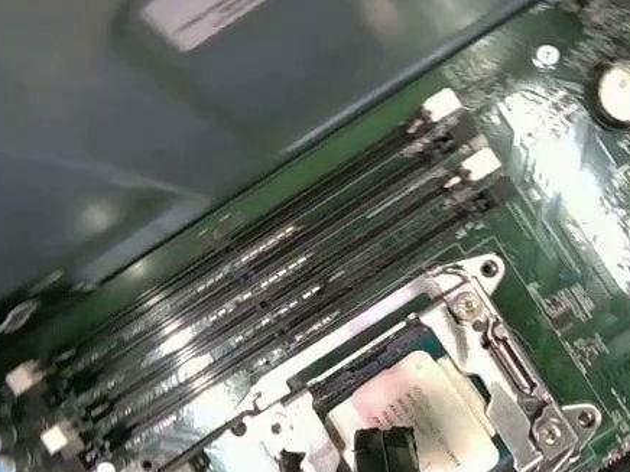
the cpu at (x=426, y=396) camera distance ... 17.4 cm
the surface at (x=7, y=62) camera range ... 6.5 cm
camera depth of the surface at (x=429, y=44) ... 16.2 cm
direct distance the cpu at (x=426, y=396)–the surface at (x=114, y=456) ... 10.3 cm
